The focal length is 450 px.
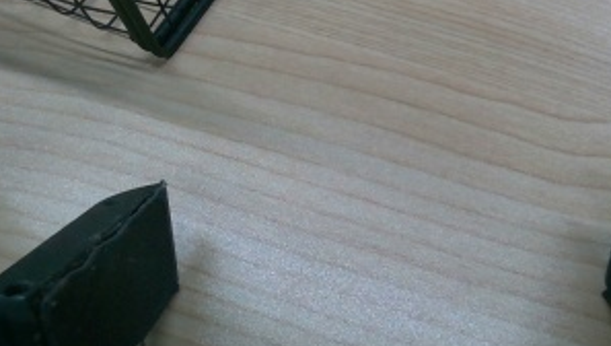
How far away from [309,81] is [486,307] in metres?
0.07

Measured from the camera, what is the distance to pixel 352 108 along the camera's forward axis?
0.12m

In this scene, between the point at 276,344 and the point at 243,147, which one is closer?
the point at 276,344

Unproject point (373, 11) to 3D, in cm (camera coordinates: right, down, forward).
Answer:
(2.0, -4.7, 12.9)

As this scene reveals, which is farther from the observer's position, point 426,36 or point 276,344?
point 426,36

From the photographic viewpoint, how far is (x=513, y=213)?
98 mm

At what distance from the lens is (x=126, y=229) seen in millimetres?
73

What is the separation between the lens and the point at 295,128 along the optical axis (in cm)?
11.4

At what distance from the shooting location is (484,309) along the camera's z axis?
8.9 centimetres

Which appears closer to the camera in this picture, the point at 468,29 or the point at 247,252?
the point at 247,252

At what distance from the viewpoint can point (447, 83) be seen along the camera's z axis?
115 millimetres

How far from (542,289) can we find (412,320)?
0.094ft

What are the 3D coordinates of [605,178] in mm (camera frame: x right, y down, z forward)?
(71, 1, 99)

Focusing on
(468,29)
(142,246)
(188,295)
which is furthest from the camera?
(468,29)

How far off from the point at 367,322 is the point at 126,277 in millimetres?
47

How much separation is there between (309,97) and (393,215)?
3.9cm

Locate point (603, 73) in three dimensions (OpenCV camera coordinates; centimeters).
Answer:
(8.1, -2.7, 11.2)

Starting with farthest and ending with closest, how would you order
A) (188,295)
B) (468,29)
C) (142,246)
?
(468,29)
(188,295)
(142,246)

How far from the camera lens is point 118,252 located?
0.230 ft

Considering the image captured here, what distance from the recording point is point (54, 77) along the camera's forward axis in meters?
0.13

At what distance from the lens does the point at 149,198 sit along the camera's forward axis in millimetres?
80

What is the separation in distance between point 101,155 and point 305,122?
0.167ft
